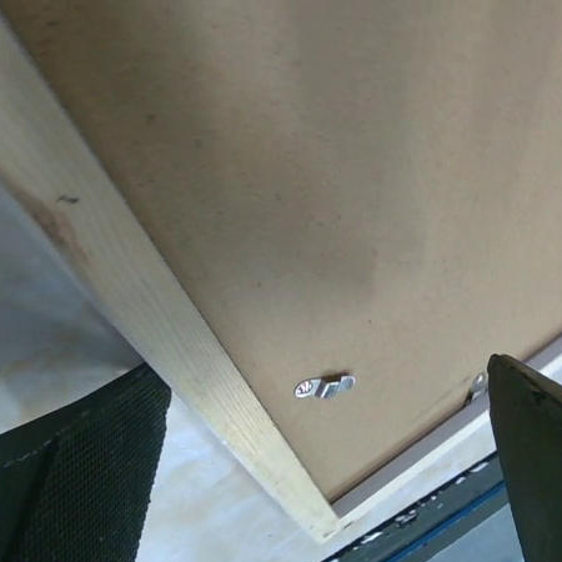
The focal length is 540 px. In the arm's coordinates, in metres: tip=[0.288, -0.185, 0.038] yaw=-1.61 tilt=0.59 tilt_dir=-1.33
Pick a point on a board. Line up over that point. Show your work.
Board: at (407, 171)
Where the gripper would land: (285, 317)
Error right in the image ≈ 0.042 m
Error up in the image ≈ 0.039 m
Image right, in the arm's axes = (cos(yaw), sin(yaw)) = (cos(-1.61), sin(-1.61)) = (-0.039, -0.999)
Image up, in the arm's axes = (-sin(yaw), cos(yaw)) = (0.999, -0.039)
Move = error right * image right + error up * image up = 0.042 * (-0.039, -0.999) + 0.039 * (0.999, -0.039) = (0.037, -0.043) m
New position = tip + move = (0.288, -0.185) + (0.037, -0.043) = (0.325, -0.228) m
Length of the move = sqrt(0.037^2 + (-0.043)^2) = 0.057 m
Already lined up (within 0.02 m)? 0.057 >= 0.02, so no
